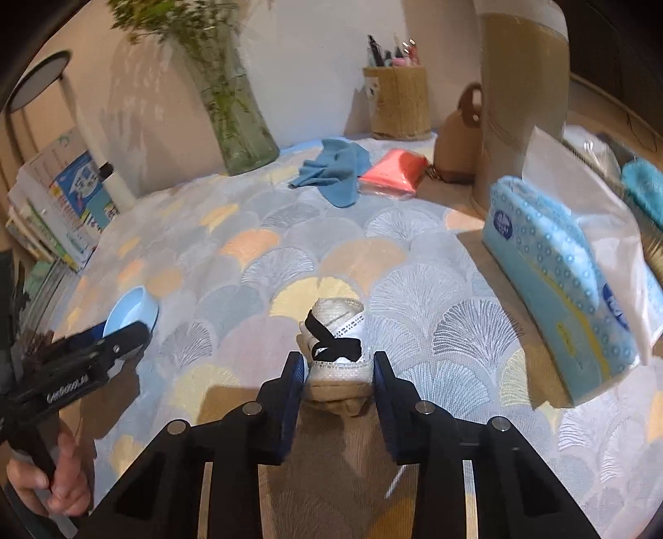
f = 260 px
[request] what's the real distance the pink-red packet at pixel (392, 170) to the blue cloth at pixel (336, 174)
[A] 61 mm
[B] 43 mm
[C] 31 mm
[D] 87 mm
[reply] [A] 61 mm
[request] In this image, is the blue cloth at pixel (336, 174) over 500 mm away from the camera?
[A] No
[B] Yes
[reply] [A] No
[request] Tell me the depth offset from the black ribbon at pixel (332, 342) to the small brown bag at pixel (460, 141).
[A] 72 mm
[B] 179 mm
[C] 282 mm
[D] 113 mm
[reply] [A] 72 mm
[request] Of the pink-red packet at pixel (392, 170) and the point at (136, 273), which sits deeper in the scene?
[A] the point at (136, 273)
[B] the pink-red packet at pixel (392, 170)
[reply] [A] the point at (136, 273)
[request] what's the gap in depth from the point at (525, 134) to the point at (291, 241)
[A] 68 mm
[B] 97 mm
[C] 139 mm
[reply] [B] 97 mm
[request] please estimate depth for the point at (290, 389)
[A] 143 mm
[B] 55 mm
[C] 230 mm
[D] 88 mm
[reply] [D] 88 mm
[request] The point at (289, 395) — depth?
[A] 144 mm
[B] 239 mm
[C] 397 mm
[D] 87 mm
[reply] [D] 87 mm
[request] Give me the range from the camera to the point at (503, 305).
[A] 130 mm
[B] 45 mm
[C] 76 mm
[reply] [A] 130 mm
